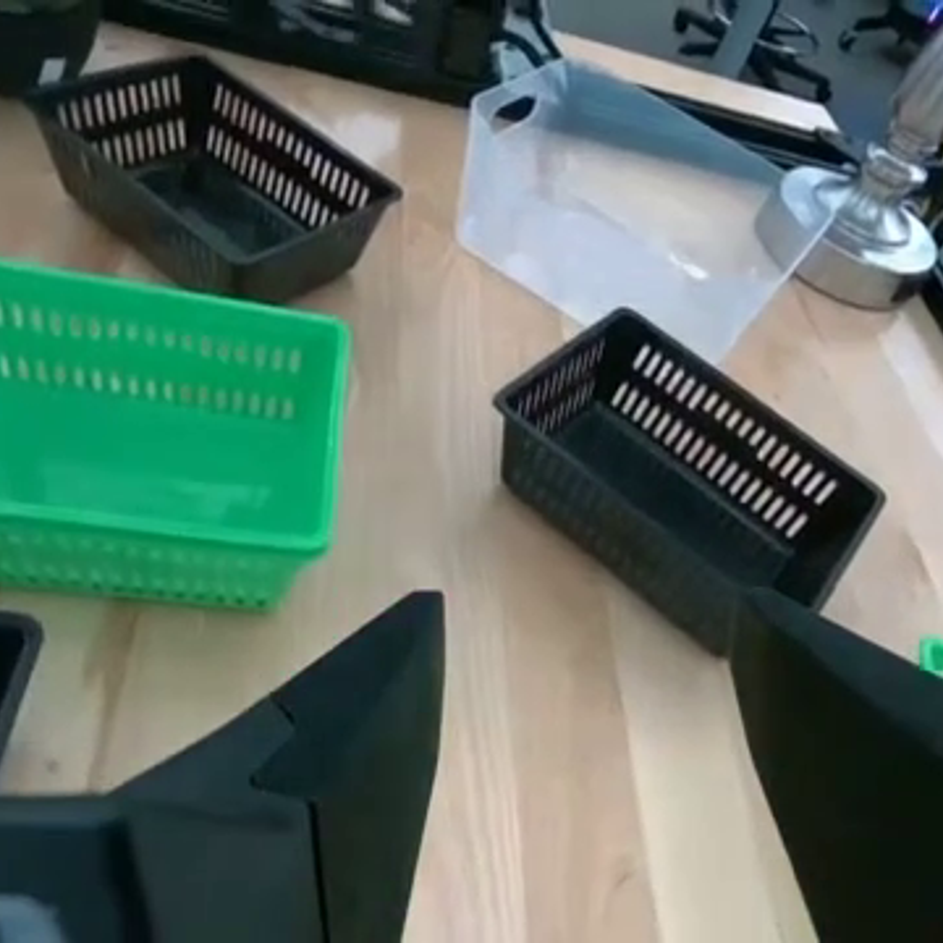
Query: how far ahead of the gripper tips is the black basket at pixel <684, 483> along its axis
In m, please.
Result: 0.298 meters
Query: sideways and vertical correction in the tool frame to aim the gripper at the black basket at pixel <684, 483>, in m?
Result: 0.079 meters to the right and 0.096 meters down
